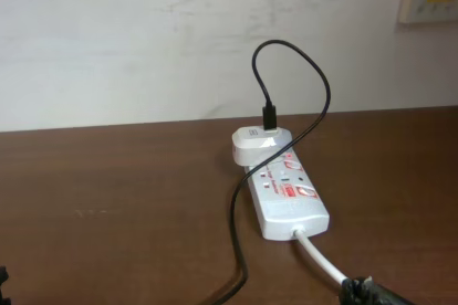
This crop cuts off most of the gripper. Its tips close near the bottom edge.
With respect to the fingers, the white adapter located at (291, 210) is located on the right.
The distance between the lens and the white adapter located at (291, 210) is 35.0 cm.
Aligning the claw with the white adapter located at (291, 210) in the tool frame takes 11.1 cm right and 11.8 cm down.
